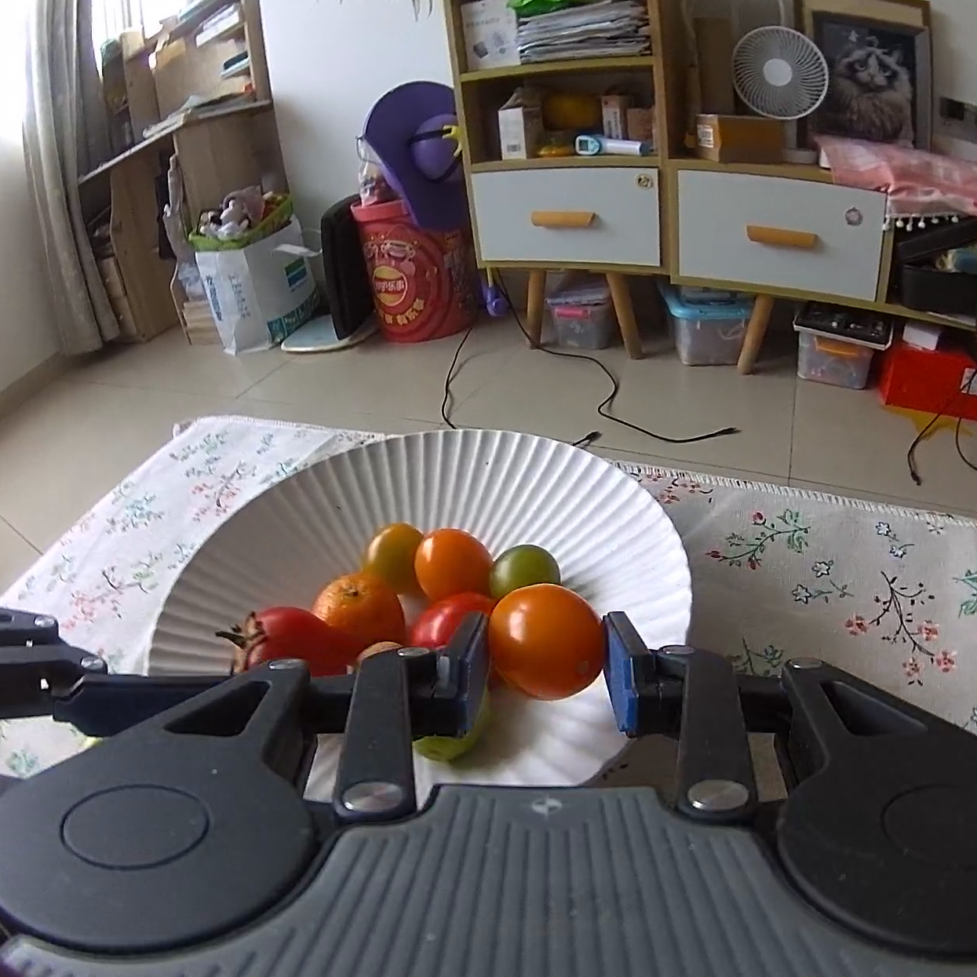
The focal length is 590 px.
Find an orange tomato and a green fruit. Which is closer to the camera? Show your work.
Orange tomato: at (547, 642), depth ≈ 13.1 cm
Green fruit: at (525, 564), depth ≈ 20.8 cm
Depths: 13.1 < 20.8
Answer: orange tomato
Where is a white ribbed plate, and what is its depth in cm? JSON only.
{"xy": [503, 486], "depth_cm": 26.4}
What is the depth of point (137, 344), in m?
1.70
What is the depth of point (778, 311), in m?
1.01
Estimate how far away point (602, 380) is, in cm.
107.0
